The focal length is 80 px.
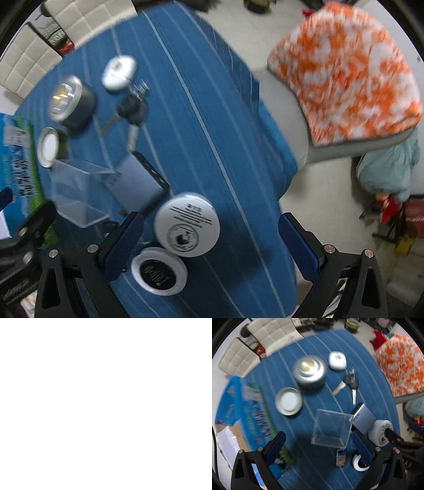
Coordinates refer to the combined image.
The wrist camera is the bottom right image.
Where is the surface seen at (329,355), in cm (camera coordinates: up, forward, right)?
(13.3, 17.6, 2.9)

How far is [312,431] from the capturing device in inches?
7.15

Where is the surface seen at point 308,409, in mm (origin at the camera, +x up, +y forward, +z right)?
(-3, 184, -23)

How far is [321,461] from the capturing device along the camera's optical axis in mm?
177

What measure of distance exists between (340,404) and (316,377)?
7.9cm

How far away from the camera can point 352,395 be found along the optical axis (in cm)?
17.4

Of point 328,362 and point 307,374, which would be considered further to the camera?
point 328,362

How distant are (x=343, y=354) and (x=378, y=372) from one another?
0.108 metres

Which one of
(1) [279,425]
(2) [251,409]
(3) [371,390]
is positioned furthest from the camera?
(1) [279,425]

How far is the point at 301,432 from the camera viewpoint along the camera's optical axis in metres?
0.184

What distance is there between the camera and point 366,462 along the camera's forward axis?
6.1 centimetres

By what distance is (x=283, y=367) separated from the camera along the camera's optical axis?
19.4 centimetres

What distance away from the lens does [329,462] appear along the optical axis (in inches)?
6.87

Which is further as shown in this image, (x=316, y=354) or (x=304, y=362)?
(x=316, y=354)

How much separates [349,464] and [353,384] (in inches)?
8.09

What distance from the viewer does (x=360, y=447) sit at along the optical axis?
3.23 inches

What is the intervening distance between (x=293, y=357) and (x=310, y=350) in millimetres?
54
